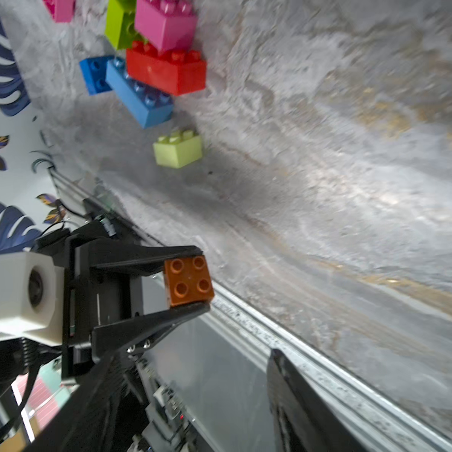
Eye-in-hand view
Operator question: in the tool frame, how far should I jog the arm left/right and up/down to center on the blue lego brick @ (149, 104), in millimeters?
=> 41 mm to the left, then 74 mm up
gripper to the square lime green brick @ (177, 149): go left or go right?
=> left
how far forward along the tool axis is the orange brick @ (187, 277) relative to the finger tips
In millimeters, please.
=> 79 mm
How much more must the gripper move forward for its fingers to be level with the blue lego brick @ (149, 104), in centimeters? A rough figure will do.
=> 17 cm
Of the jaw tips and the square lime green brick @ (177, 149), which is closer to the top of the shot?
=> the square lime green brick @ (177, 149)
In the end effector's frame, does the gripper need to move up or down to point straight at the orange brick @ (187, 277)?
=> down
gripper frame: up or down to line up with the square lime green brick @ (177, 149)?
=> up
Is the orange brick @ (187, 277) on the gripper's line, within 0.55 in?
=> nope
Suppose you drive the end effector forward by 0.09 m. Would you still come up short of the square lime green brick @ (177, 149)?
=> yep
